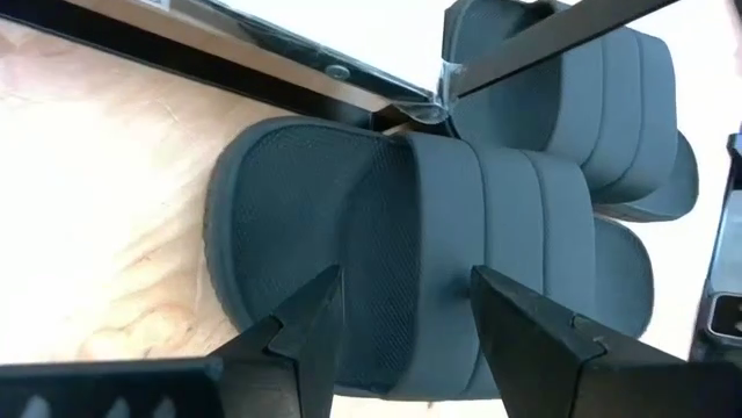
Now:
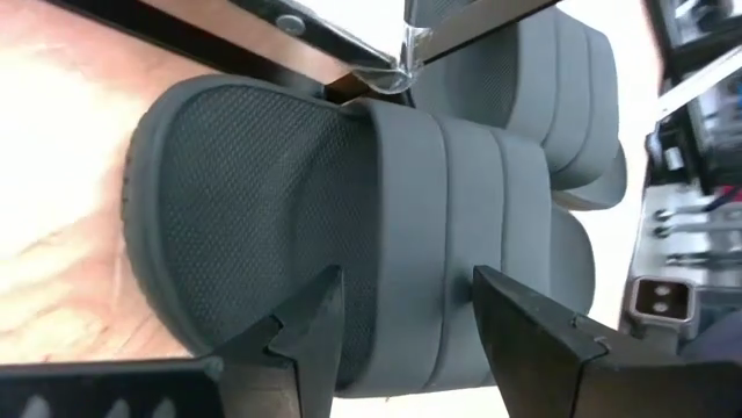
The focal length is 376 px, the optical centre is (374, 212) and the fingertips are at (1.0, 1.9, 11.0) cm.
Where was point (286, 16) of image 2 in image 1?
[334, 66]
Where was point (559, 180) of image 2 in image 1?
[609, 194]
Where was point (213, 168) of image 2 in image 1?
[277, 196]
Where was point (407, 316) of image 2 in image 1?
[446, 325]
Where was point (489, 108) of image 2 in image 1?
[534, 130]
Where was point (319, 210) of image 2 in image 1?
[368, 228]
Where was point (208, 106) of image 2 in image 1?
[271, 145]
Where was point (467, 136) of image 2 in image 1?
[503, 161]
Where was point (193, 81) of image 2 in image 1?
[260, 125]
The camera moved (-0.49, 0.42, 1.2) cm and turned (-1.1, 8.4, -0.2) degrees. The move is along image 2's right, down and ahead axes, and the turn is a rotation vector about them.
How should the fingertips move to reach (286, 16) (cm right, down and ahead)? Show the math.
Same point in image 1: (334, 66)
Lens distortion: small
Without the rotation = (334, 66) rotated by (1.1, -8.4, 0.2) degrees = (277, 53)
Parallax in y = 53 − 16 = 37 px
Pixels from centre = 53 − 212 = -159 px
Depth = (focal length × move down − pixels from centre × move ahead) / parallax = (376 × 0.42 − (-159) × 1.2) / 37 = (157.92 − (-190.8)) / 37 = 348.72 / 37 = 9.4 cm
Right of the camera = (x − centre x) × depth / focal length = (286 − 374) × 9.4 / 376 = -2.2 cm
Down from the camera = (y − centre y) × depth / focal length = (16 − 212) × 9.4 / 376 = -4.9 cm
From the fingertips = (right, down, depth) − fingertips = (-2.2, -4.9, 9.4) − (1.0, 1.9, 11.0) = (-3.2, -6.8, -1.6) cm
Between the fingers? no
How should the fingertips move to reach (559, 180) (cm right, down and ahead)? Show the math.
Same point in image 1: (609, 194)
Lens distortion: small
Without the rotation = (609, 194) rotated by (1.1, -8.4, 0.2) degrees = (539, 189)
Parallax in x = 539 − 559 = -20 px
Pixels from centre = 539 − 374 = 165 px
Depth = (focal length × move right − pixels from centre × move ahead) / parallax = (376 × (-0.49) − 165 × 1.2) / (-20) = (-184.24 − 198) / (-20) = -382.24 / (-20) = 19.1 cm
Right of the camera = (x − centre x) × depth / focal length = (559 − 374) × 19.1 / 376 = 9.4 cm
Down from the camera = (y − centre y) × depth / focal length = (180 − 212) × 19.1 / 376 = -1.6 cm
From the fingertips = (right, down, depth) − fingertips = (9.4, -1.6, 19.1) − (1.0, 1.9, 11.0) = (8.4, -3.5, 8.1) cm
Between the fingers? no
